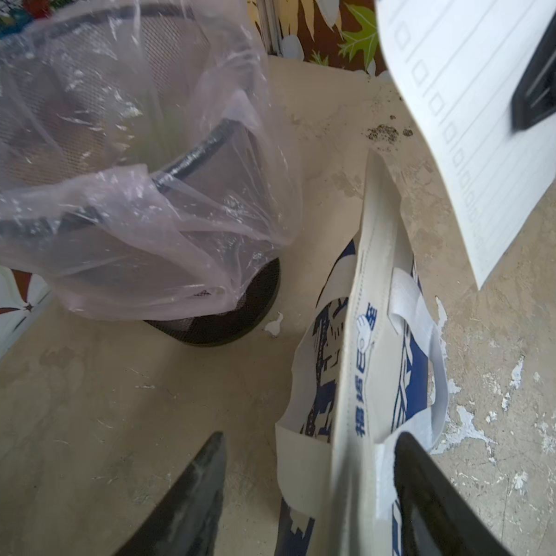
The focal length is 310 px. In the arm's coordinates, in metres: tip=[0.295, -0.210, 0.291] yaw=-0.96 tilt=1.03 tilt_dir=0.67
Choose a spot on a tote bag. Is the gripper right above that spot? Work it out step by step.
Tote bag: pixel (352, 367)
Spot straight below the gripper: (339, 473)
Error right in the image ≈ 0.015 m
Error up in the image ≈ 0.027 m
Image right, in the arm's axes = (cos(yaw), sin(yaw)) = (cos(-0.96), sin(-0.96)) = (0.574, -0.819)
Image up, in the arm's axes = (-sin(yaw), cos(yaw)) = (0.819, 0.574)
Move = error right * image right + error up * image up = 0.015 * (0.574, -0.819) + 0.027 * (0.819, 0.574) = (0.031, 0.003) m
New position = tip + move = (0.295, -0.210) + (0.031, 0.003) = (0.326, -0.207) m
Length of the move = sqrt(0.031^2 + 0.003^2) = 0.031 m
Lined up (within 0.02 m)? 0.031 >= 0.02, so no
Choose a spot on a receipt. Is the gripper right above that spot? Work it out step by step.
Receipt: pixel (480, 121)
Spot straight below the gripper: (339, 473)
Error right in the image ≈ 0.062 m
Error up in the image ≈ 0.086 m
Image right, in the arm's axes = (cos(yaw), sin(yaw)) = (cos(-0.96), sin(-0.96)) = (0.574, -0.819)
Image up, in the arm's axes = (-sin(yaw), cos(yaw)) = (0.819, 0.574)
Move = error right * image right + error up * image up = 0.062 * (0.574, -0.819) + 0.086 * (0.819, 0.574) = (0.106, -0.001) m
New position = tip + move = (0.295, -0.210) + (0.106, -0.001) = (0.401, -0.211) m
Length of the move = sqrt(0.106^2 + (-0.001)^2) = 0.106 m
Lined up (within 0.02 m)? 0.106 >= 0.02, so no
